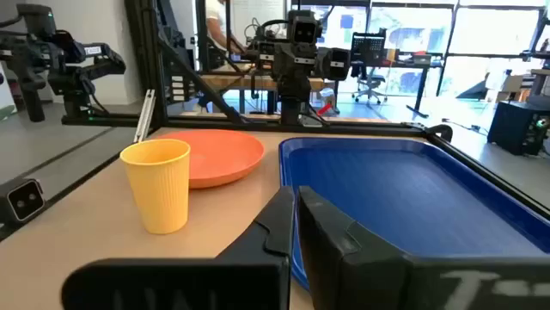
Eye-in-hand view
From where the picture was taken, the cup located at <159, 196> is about 13.6 inches away.
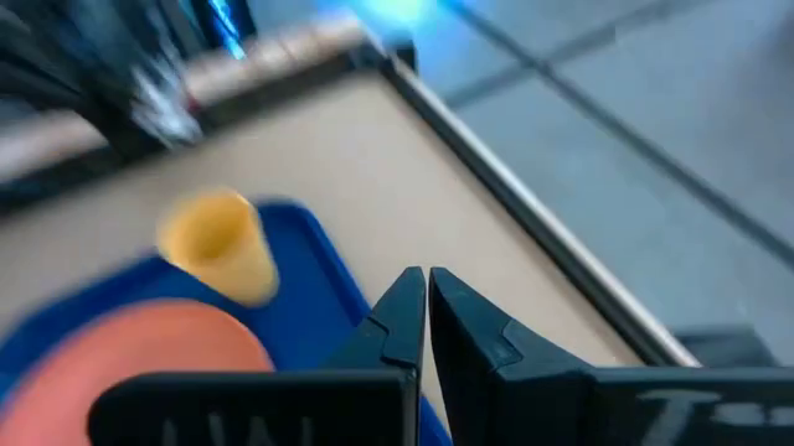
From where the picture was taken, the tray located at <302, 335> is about 16.5 inches away.
